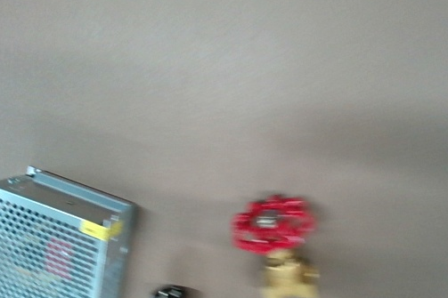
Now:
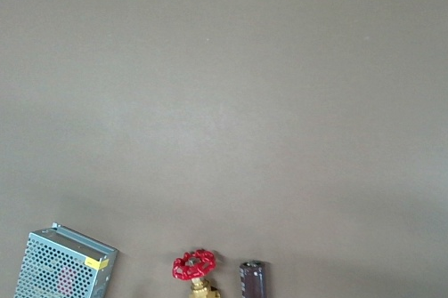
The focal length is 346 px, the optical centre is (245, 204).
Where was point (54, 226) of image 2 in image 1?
[30, 171]
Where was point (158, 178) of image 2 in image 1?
[192, 71]
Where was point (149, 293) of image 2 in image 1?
[193, 268]
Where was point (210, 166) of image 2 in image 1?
[291, 37]
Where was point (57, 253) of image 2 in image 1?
[35, 216]
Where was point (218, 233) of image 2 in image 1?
[308, 165]
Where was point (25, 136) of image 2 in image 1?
out of view
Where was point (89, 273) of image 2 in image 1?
[91, 246]
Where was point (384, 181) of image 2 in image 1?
out of view
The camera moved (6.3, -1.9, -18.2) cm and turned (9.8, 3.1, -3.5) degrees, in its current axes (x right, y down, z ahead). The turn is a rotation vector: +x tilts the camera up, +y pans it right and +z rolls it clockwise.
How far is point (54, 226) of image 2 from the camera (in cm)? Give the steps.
In image 1: (30, 171)
Lens distortion: small
Corrected for the turn = (30, 171) rotated by (-9.8, -3.1, 3.5) degrees = (5, 216)
Disparity in x = 5 - 54 = -49 px
Pixels from centre = 5 - 245 = -240 px
Depth = (focal length × move right - pixels from centre × move ahead) / disparity = (346 × 6.3 - (-240) × (-18.2)) / (-49) = (2179.8 - 4368) / (-49) = -2188.2 / (-49) = 44.7 cm
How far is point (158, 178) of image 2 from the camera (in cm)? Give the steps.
In image 1: (192, 71)
Lens distortion: small
Corrected for the turn = (192, 71) rotated by (-9.8, -3.1, 3.5) degrees = (182, 131)
Disparity in y = 131 - 178 = -47 px
Pixels from centre = 131 - 204 = -73 px
Depth = (focal length × move down - pixels from centre × move ahead) / disparity = (346 × (-1.9) - (-73) × (-18.2)) / (-47) = (-657.4 - 1328.6) / (-47) = -1986 / (-47) = 42.3 cm
